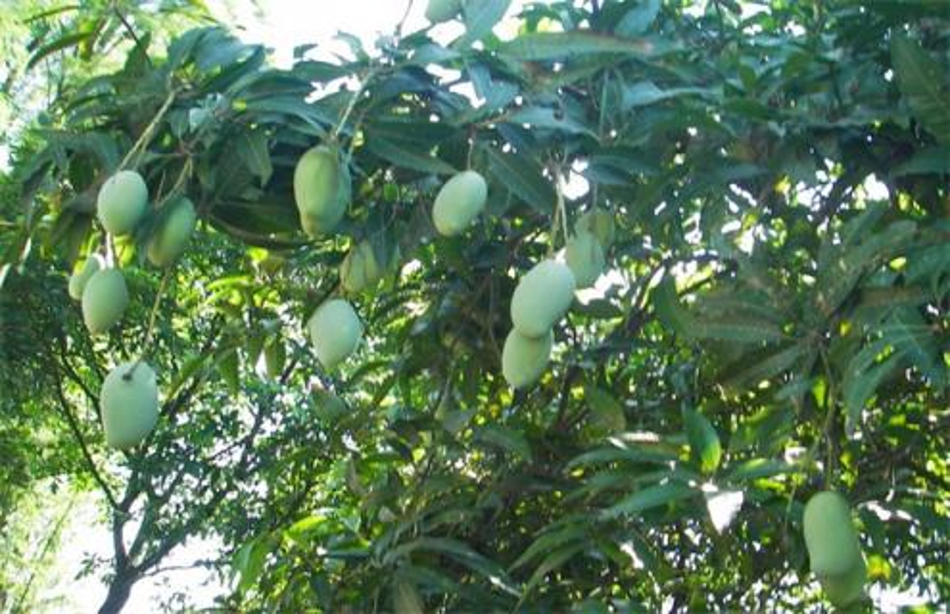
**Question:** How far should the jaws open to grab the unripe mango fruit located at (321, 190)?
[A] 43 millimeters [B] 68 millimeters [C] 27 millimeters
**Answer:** B

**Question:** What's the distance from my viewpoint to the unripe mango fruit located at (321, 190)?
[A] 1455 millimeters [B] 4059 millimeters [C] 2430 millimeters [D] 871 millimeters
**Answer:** C

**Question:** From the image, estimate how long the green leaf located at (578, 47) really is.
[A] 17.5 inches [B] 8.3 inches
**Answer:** B

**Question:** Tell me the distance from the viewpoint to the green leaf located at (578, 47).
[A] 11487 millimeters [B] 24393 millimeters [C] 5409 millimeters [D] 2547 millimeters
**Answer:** D

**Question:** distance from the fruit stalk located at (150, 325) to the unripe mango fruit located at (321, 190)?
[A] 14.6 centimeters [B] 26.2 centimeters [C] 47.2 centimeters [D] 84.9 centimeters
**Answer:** B

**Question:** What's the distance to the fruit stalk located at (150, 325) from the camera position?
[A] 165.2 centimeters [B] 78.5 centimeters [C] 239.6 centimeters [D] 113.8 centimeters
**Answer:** C

